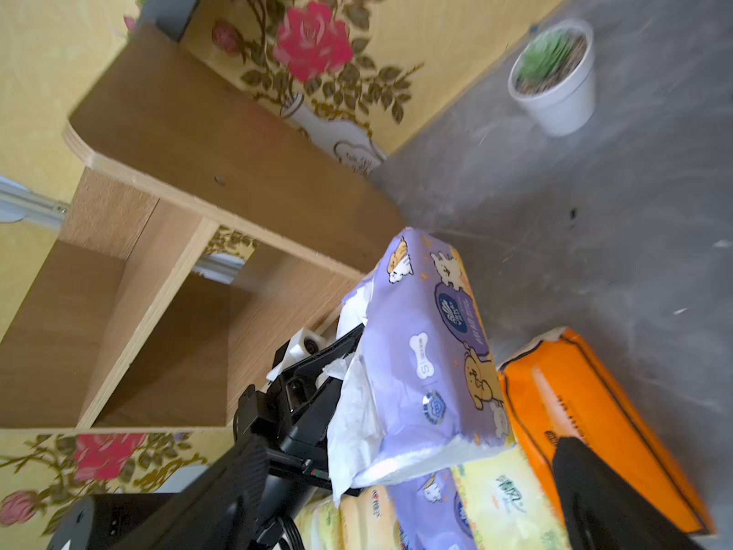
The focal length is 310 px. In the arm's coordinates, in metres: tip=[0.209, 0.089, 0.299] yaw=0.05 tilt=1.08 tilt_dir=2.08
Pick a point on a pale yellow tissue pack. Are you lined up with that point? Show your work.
Pale yellow tissue pack: pixel (509, 510)
Spot straight below the gripper: (599, 444)
Error right in the image ≈ -0.073 m
Error up in the image ≈ -0.050 m
Image right, in the arm's axes = (cos(yaw), sin(yaw)) = (cos(0.05), sin(0.05)) = (0.999, 0.050)
Image up, in the arm's axes = (-sin(yaw), cos(yaw)) = (-0.050, 0.999)
Move = error right × image right + error up × image up = -0.073 × (0.999, 0.050) + (-0.050) × (-0.050, 0.999) = (-0.070, -0.054) m
Goal = tip + move = (0.209, 0.089) + (-0.070, -0.054) = (0.139, 0.035) m
Distance to move = √((-0.070)² + (-0.054)²) = 0.088 m
Lined up (within 0.02 m)? 0.088 ≥ 0.02, so no
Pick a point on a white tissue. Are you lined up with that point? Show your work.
White tissue: pixel (356, 430)
Spot straight below the gripper: (599, 444)
Error right in the image ≈ -0.072 m
Error up in the image ≈ 0.007 m
Image right, in the arm's axes = (cos(yaw), sin(yaw)) = (cos(0.05), sin(0.05)) = (0.999, 0.050)
Image up, in the arm's axes = (-sin(yaw), cos(yaw)) = (-0.050, 0.999)
Move = error right × image right + error up × image up = -0.072 × (0.999, 0.050) + 0.007 × (-0.050, 0.999) = (-0.072, 0.003) m
Goal = tip + move = (0.209, 0.089) + (-0.072, 0.003) = (0.137, 0.092) m
Distance to move = √((-0.072)² + 0.003²) = 0.072 m
Lined up (within 0.02 m)? 0.072 ≥ 0.02, so no
